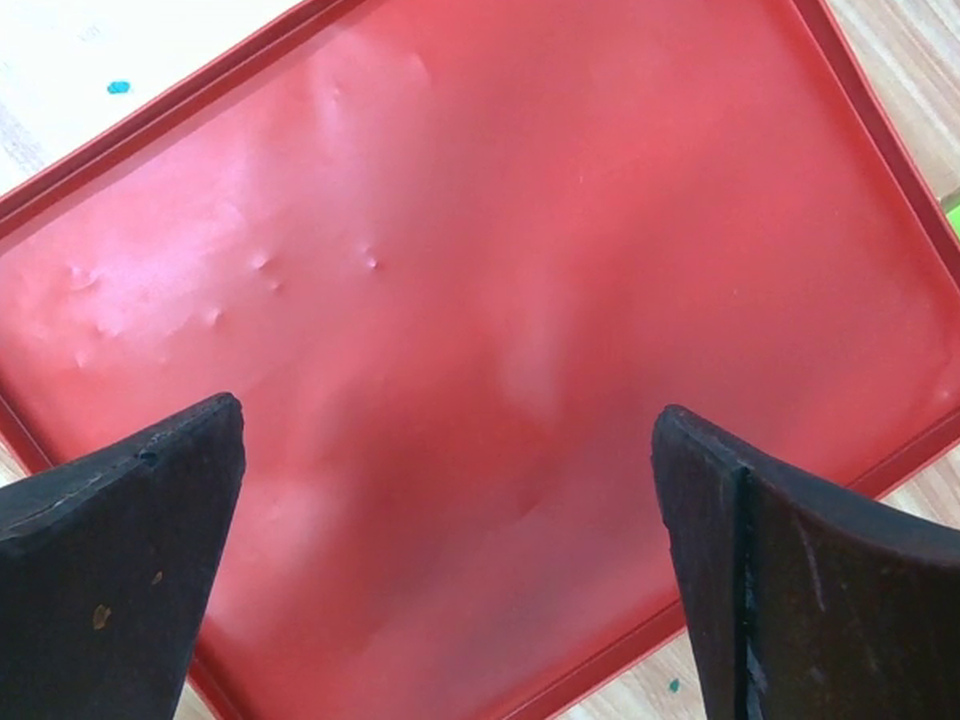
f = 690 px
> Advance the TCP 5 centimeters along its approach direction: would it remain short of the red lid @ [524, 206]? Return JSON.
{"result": true}
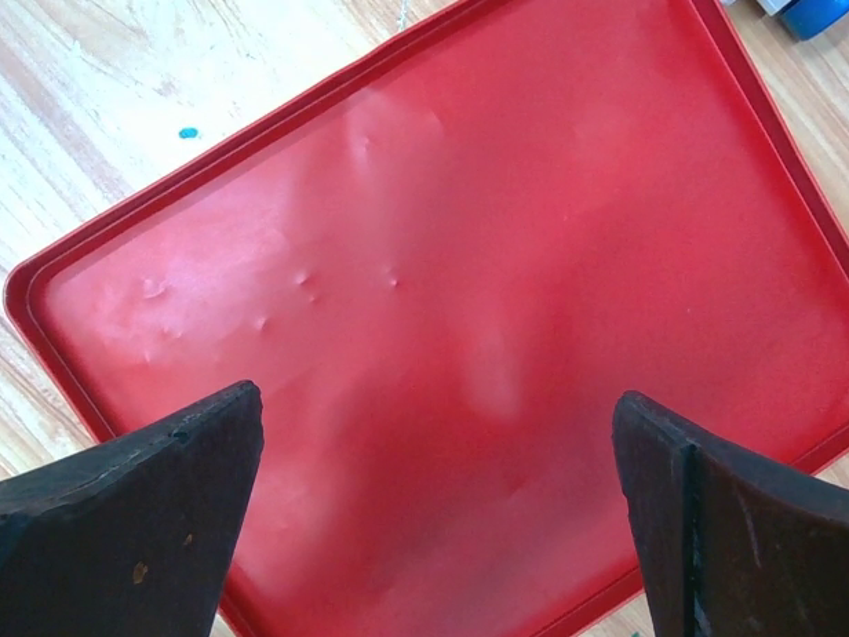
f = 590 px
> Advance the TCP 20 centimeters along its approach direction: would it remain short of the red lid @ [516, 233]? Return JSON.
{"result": false}
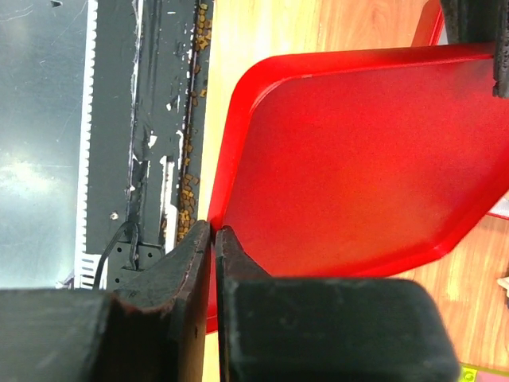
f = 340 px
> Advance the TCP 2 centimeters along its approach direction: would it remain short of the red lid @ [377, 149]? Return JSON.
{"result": true}
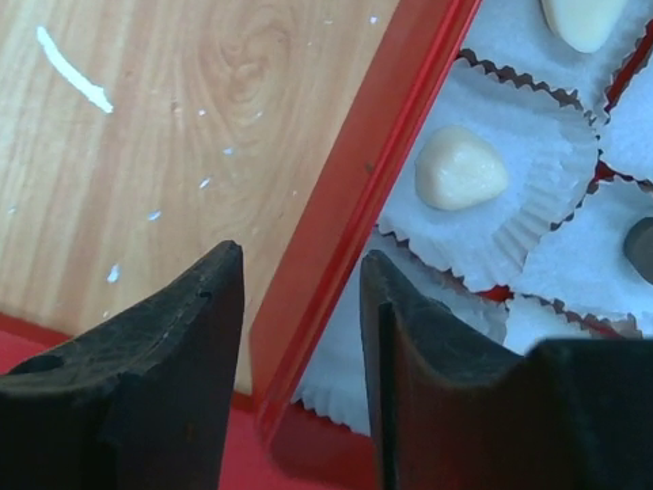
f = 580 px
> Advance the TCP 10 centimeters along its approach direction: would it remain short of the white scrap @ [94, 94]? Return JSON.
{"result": false}
